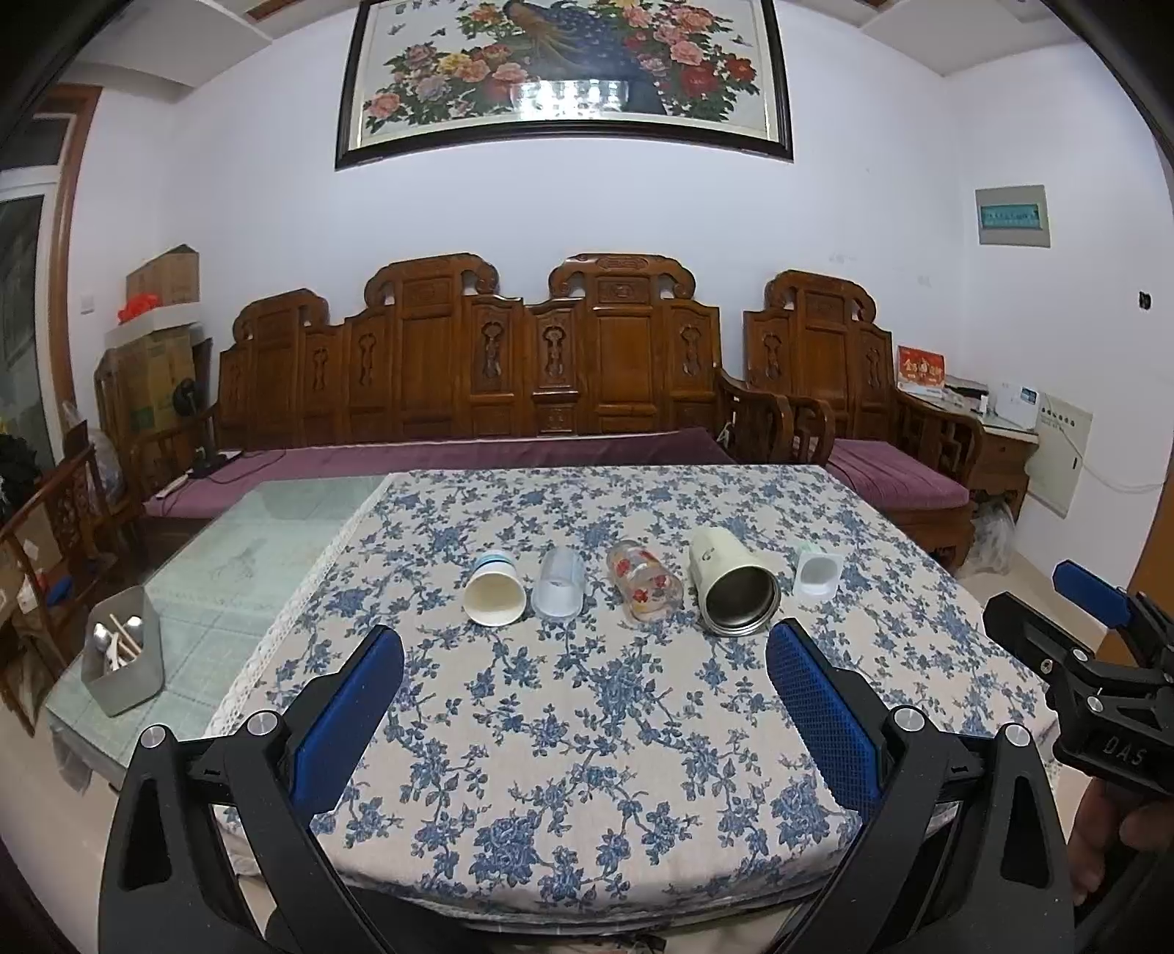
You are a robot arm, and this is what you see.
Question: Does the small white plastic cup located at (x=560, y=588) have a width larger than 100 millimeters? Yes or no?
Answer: no

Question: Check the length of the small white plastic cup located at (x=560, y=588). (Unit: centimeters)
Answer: 9.0 centimeters

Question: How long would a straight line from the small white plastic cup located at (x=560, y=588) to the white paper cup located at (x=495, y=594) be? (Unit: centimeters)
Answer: 7.3 centimeters

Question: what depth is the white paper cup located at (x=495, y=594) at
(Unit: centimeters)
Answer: 49.0 centimeters

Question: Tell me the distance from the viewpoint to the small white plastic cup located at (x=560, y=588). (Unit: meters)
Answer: 0.500 meters

